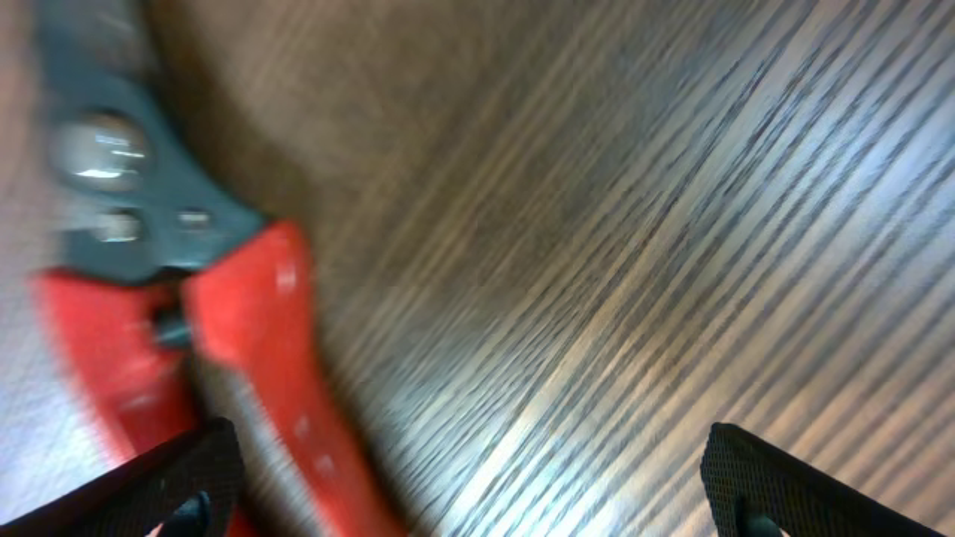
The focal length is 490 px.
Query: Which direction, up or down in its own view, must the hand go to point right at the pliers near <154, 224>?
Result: up
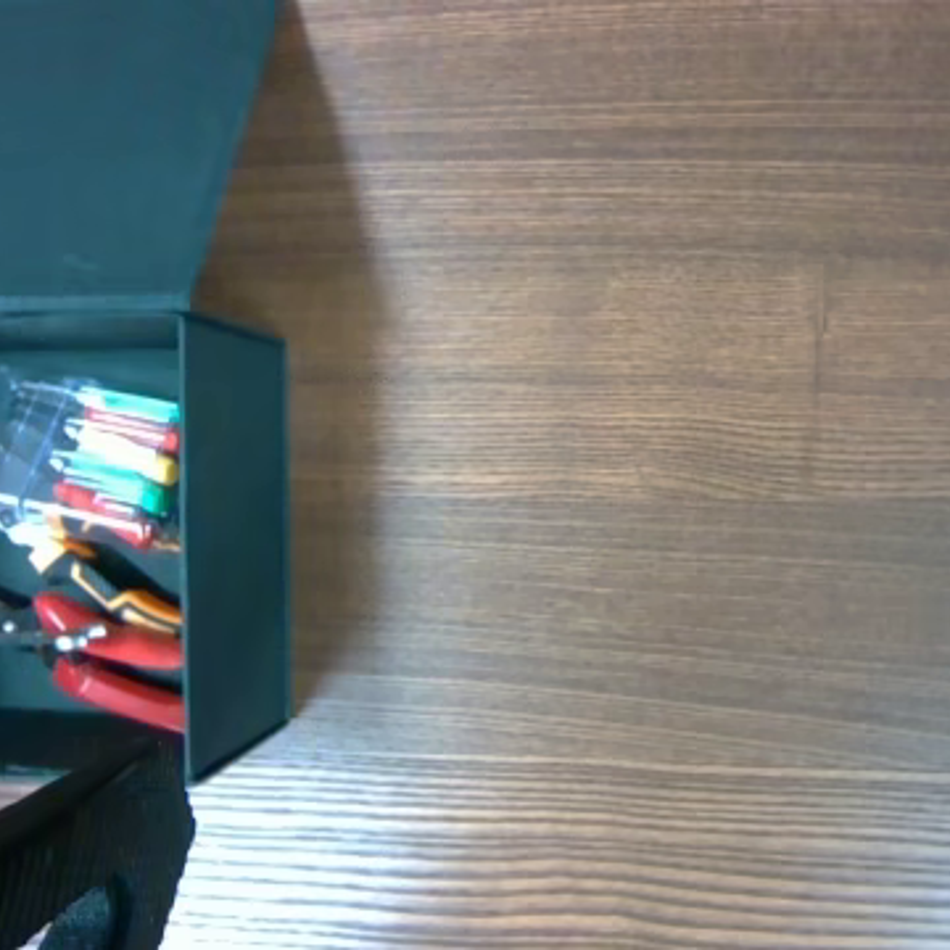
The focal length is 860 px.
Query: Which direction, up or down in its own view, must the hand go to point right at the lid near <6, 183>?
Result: up
